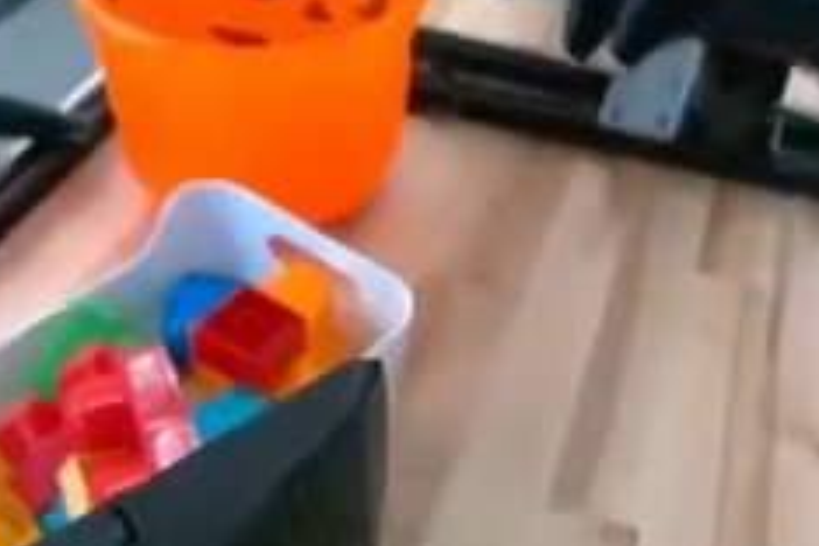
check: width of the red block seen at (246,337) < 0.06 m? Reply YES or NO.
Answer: YES
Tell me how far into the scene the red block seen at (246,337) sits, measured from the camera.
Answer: 0.447 m
